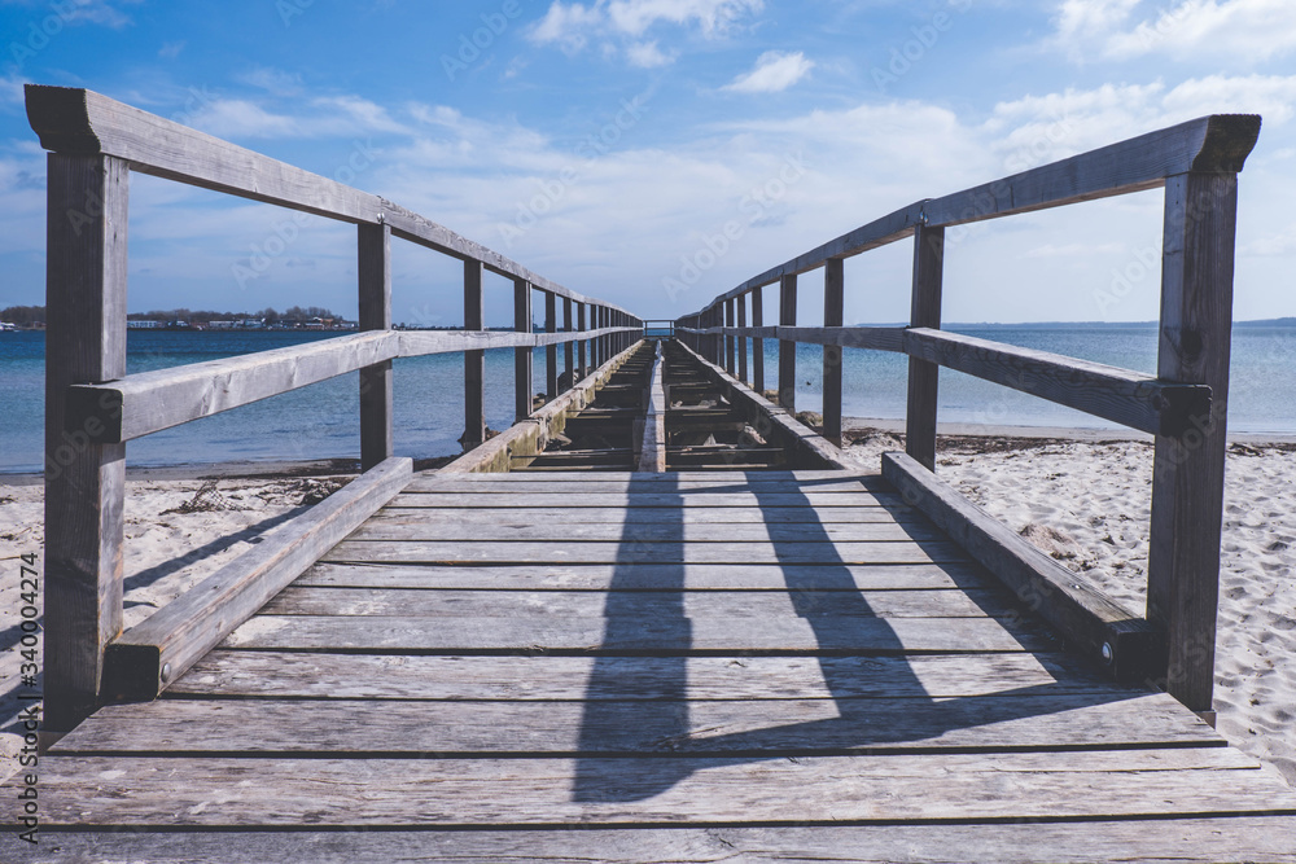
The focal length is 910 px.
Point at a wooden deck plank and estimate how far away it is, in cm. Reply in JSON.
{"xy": [642, 729], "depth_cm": 164.5}
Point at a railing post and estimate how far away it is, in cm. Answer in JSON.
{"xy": [75, 448], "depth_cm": 158.3}
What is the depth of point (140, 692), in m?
1.718
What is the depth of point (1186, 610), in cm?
177.0
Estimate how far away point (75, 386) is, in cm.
155.6
